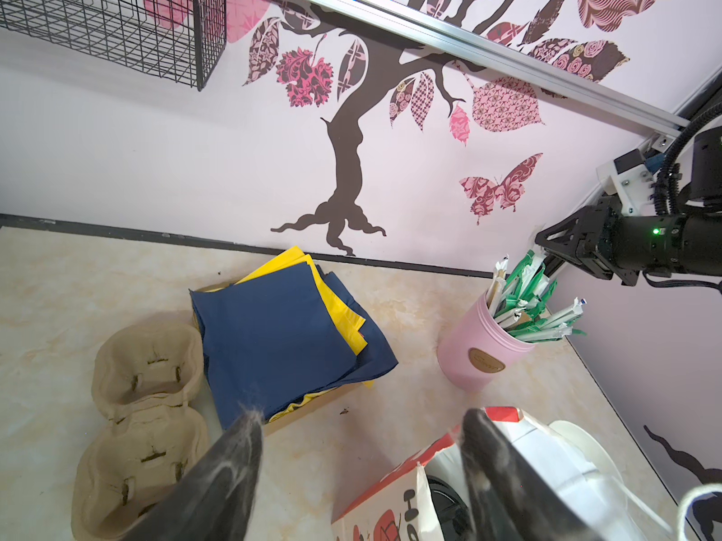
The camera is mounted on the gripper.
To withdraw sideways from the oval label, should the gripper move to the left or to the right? left
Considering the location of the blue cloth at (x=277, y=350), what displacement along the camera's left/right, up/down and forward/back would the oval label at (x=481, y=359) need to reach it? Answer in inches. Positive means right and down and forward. [-12.3, -1.1, -2.0]
